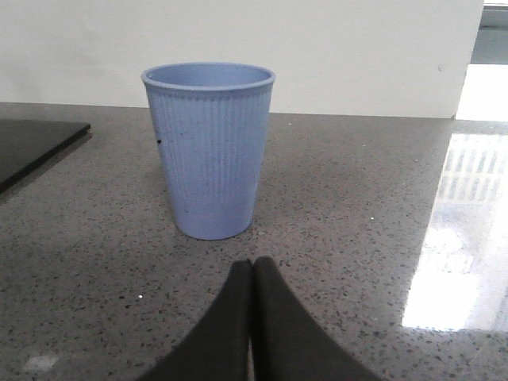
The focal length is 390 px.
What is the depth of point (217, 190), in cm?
25.2
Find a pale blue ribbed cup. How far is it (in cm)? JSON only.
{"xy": [209, 106], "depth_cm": 22.0}
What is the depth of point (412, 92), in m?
0.55
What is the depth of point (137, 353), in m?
0.19
